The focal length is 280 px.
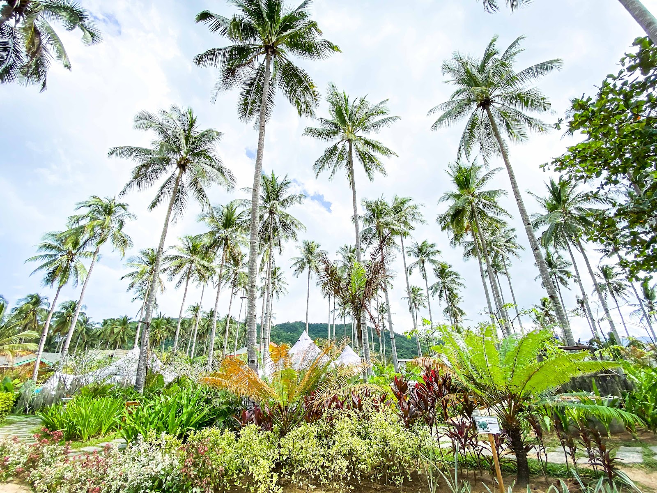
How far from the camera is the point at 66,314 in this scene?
126 ft

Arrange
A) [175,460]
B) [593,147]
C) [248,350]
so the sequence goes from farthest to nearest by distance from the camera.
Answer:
[248,350] → [175,460] → [593,147]

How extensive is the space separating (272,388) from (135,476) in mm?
2391

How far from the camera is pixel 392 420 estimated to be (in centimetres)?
394

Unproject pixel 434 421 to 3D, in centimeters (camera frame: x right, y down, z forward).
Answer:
(158, 259, 414)

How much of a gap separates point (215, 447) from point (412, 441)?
2.67 meters

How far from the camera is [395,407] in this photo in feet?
16.0

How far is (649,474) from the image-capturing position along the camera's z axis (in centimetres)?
345

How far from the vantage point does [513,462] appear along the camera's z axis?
4.00 meters

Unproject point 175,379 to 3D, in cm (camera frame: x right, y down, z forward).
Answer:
(-624, 545, 1142)

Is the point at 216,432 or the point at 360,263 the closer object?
the point at 216,432

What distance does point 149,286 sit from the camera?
2548cm

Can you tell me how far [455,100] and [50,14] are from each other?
16.6m

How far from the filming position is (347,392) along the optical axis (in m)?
5.08

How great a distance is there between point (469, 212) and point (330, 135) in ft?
33.1

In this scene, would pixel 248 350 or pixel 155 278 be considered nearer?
pixel 248 350

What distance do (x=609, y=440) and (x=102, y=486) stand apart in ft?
24.7

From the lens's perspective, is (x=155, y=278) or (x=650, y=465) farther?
(x=155, y=278)

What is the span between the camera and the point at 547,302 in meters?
7.36

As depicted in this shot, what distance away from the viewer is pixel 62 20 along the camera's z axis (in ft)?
31.2

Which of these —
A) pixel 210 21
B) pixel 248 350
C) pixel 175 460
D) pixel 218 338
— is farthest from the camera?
pixel 218 338

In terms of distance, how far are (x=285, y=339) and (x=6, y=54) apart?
43.9 m

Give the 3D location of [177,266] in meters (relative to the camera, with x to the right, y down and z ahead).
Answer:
(-12.93, 1.74, 23.86)
